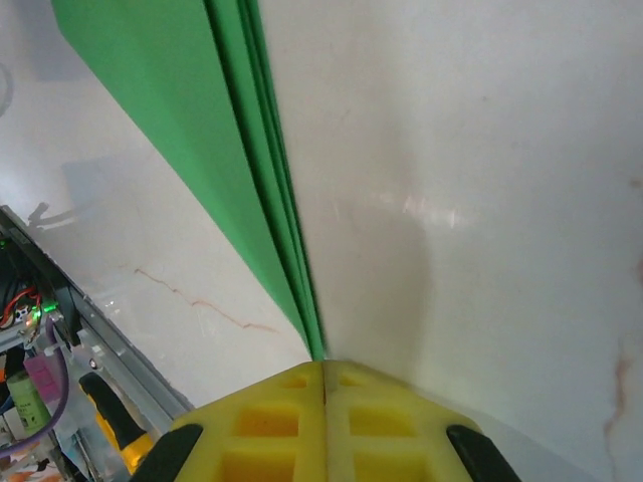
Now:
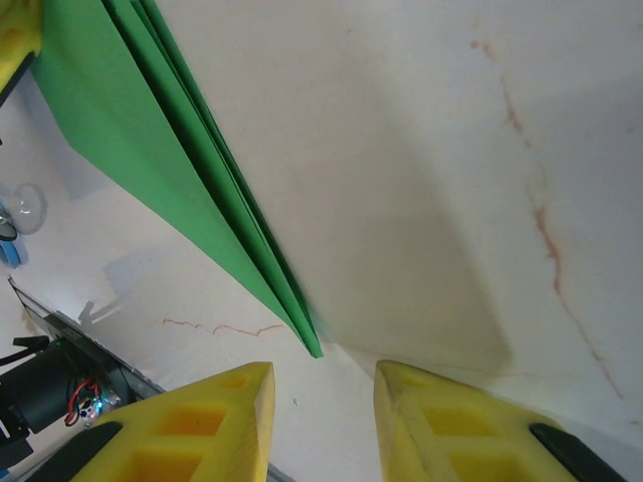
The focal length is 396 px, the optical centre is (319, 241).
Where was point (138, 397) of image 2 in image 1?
[83, 319]
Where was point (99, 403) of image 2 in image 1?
[38, 312]
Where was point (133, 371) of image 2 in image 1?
[85, 298]
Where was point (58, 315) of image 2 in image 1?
[6, 212]
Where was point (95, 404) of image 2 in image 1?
[34, 312]
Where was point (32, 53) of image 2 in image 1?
out of view
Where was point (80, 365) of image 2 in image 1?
[26, 272]
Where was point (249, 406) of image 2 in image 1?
on the gripper
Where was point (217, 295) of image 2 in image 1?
[209, 275]
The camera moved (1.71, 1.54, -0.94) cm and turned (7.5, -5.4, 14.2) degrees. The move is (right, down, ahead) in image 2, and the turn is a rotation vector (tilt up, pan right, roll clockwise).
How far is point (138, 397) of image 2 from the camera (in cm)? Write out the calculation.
Same point in image 1: (83, 319)
Lens distortion: small
With the camera's turn undone = (83, 319) rotated by (-7.5, 5.4, -14.2) degrees = (154, 421)
Parallax in y = 421 − 397 = 24 px
Pixels from centre = 421 − 241 = 180 px
Depth = (focal length × move down − pixels from centre × move ahead) / parallax = (396 × 1.54 − 180 × (-0.94)) / 24 = (609.84 − (-169.2)) / 24 = 779.04 / 24 = 32.5 cm
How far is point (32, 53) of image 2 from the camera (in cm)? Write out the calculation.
Same point in image 1: out of view, so can't triangulate
Depth ≈ 13.8 cm
